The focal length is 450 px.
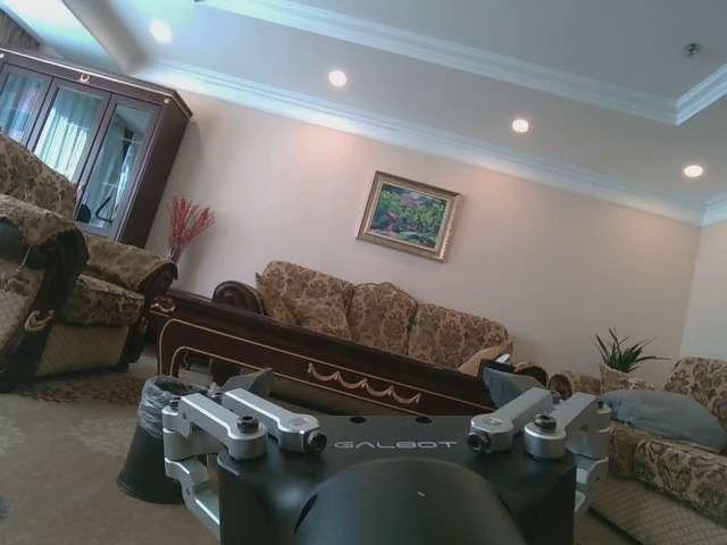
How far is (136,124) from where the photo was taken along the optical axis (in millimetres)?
3661

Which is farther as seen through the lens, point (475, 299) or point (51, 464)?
point (475, 299)

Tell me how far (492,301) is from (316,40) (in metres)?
2.507

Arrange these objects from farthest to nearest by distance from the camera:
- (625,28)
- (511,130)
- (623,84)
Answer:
(511,130)
(623,84)
(625,28)

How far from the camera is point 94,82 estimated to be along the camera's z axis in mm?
3643

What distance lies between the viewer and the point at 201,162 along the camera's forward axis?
4.009 metres

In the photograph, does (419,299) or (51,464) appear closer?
(51,464)

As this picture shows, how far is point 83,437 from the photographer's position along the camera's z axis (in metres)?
1.383

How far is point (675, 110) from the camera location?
299.9 cm

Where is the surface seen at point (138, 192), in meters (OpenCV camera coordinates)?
(-1.777, -0.672, 3.570)

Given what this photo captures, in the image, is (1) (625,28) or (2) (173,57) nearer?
(1) (625,28)

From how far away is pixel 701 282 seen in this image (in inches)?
147.83

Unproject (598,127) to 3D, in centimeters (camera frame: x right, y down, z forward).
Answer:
(179.9, -110.8, 329.8)

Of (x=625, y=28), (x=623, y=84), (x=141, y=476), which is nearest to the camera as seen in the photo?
(x=141, y=476)

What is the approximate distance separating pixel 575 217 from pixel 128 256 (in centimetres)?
355.4

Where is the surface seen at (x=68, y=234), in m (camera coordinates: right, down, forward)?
(-1.046, -0.148, 1.593)

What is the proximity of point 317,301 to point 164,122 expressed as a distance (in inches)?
78.10

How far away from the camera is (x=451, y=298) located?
3844 millimetres

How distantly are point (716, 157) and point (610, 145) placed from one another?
0.709 metres

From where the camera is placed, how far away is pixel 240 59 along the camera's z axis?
375.1 cm

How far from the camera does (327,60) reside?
11.209 ft

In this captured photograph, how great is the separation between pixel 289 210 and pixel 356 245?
0.675 m

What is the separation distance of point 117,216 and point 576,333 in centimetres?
392.7
